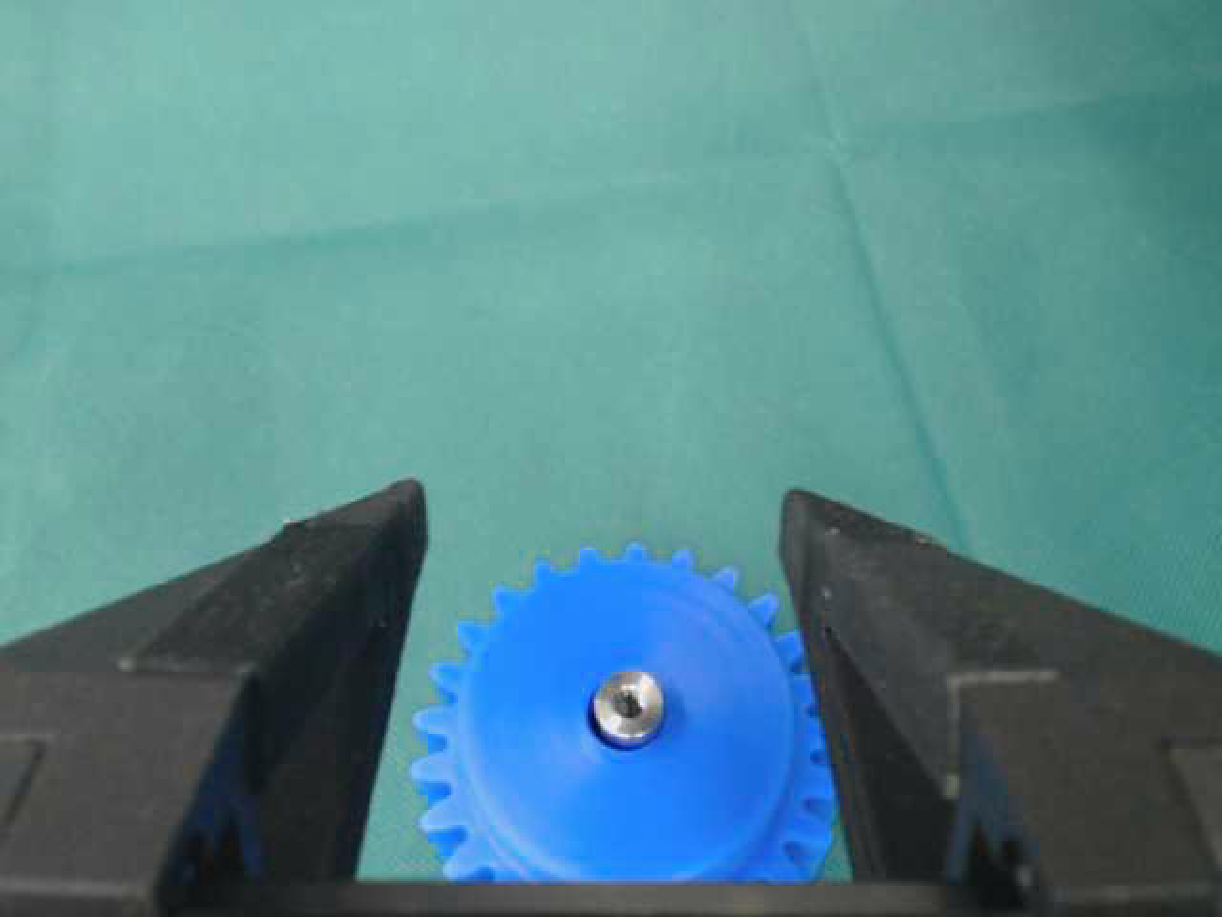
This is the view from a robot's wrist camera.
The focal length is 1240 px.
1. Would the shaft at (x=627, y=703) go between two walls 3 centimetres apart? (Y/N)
Y
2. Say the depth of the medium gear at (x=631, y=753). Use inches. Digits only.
8.3
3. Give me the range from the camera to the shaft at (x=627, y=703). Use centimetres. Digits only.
21.3
